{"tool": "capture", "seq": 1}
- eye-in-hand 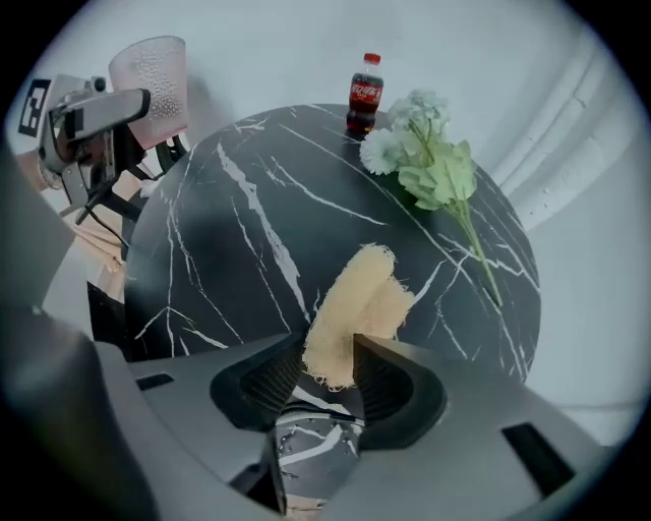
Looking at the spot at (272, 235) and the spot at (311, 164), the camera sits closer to the spot at (272, 235).
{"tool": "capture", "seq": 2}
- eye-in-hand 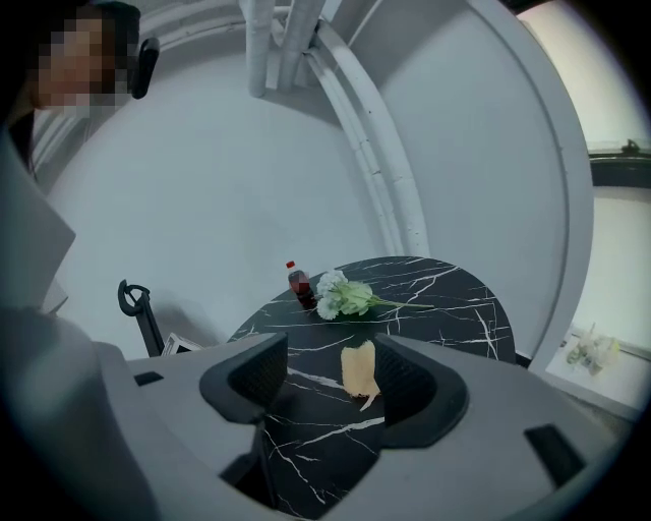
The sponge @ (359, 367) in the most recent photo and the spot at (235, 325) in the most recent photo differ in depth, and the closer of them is the sponge @ (359, 367) in the most recent photo.
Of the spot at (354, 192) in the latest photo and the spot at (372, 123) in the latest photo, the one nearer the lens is the spot at (372, 123) in the latest photo.
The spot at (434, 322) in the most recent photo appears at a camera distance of 254 mm.
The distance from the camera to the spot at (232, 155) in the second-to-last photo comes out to 216 mm.
